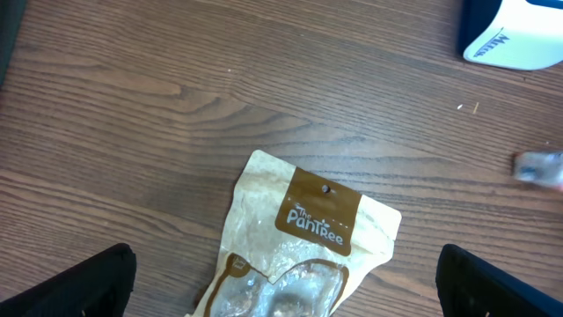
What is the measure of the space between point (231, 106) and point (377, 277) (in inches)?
8.70

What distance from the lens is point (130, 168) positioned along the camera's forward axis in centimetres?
27.7

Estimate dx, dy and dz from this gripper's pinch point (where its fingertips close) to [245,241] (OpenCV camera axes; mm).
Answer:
(-34, 45, 179)

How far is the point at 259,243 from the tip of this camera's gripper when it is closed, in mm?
184

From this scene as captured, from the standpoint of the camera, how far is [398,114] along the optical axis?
0.948 feet

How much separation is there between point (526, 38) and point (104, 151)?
39.7cm

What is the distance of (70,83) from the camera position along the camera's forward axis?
28.1cm

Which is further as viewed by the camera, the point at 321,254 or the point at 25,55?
the point at 25,55

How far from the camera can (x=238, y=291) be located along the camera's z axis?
26.8 cm

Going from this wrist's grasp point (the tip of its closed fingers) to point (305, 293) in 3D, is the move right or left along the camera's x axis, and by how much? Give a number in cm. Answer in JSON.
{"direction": "right", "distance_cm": 2.2}

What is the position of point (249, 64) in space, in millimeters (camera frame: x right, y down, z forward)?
(-34, -96, 288)

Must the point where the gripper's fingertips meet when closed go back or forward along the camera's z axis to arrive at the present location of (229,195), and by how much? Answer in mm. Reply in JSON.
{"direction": "forward", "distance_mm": 183}

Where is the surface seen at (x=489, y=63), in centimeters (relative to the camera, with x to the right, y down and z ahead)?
(21.0, -9.7, 28.7)

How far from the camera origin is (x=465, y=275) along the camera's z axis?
0.246 ft

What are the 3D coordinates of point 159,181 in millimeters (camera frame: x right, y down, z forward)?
(-120, 21, 277)

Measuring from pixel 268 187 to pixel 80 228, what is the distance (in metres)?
0.18

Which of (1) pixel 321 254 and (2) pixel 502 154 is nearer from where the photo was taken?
(1) pixel 321 254

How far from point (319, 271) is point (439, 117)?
0.19m

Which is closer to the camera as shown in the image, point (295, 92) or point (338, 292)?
point (338, 292)

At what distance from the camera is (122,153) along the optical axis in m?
0.28

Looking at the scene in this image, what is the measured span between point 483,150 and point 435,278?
259mm

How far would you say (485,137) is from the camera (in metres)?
0.29

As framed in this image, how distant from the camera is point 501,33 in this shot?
0.796 ft

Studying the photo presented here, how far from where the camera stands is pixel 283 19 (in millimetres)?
292

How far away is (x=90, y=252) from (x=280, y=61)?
0.26 metres
